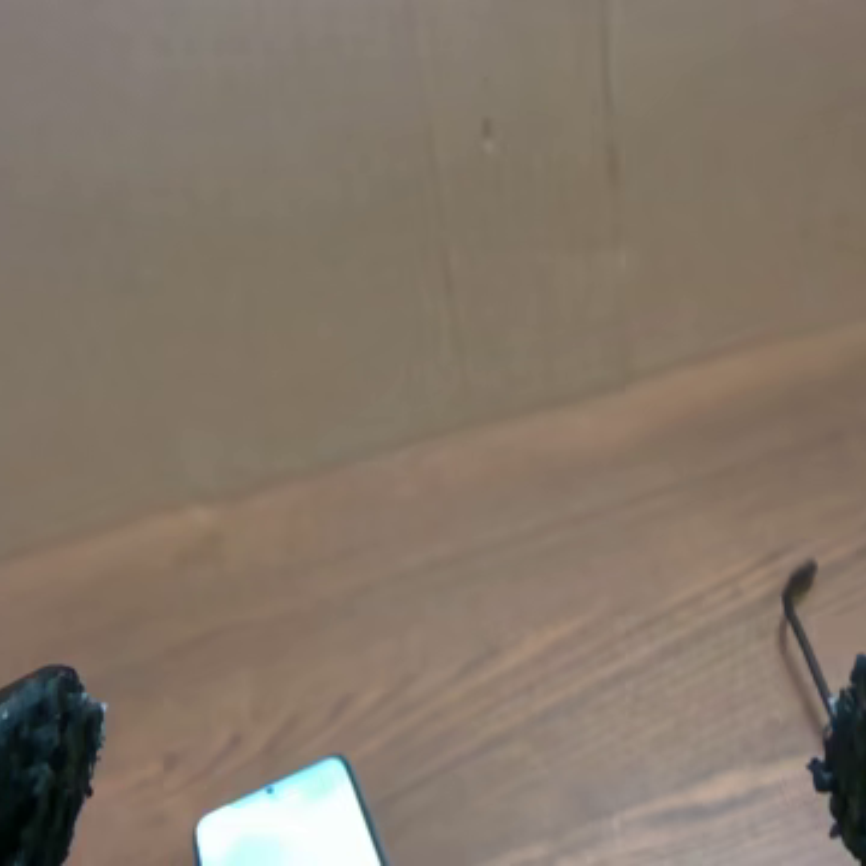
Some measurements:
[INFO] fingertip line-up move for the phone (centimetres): left 7.8 and down 23.6
